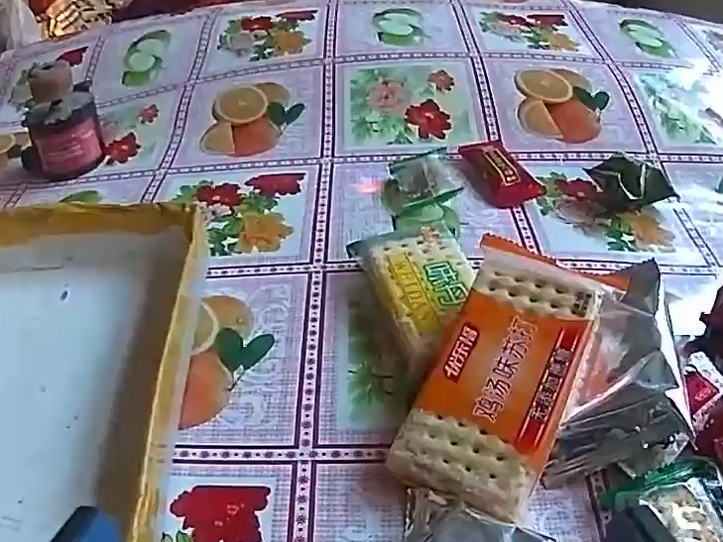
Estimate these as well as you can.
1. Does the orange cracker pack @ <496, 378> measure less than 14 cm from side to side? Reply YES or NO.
YES
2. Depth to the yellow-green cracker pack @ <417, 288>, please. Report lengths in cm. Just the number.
29.1
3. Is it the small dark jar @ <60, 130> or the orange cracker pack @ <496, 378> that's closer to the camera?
orange cracker pack
